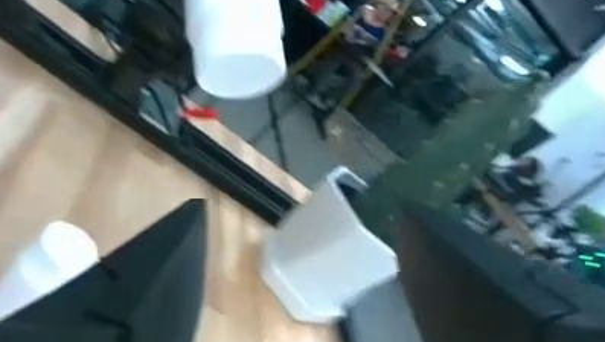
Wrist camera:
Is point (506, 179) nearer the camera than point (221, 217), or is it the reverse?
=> point (221, 217)
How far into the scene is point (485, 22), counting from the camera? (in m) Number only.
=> 4.54
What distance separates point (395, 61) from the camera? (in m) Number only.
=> 4.57
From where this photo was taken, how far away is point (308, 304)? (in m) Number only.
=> 0.57
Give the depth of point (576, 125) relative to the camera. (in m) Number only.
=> 4.52
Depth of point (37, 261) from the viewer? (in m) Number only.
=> 0.29
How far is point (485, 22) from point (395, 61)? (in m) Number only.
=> 0.88
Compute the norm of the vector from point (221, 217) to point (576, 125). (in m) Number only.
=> 4.68
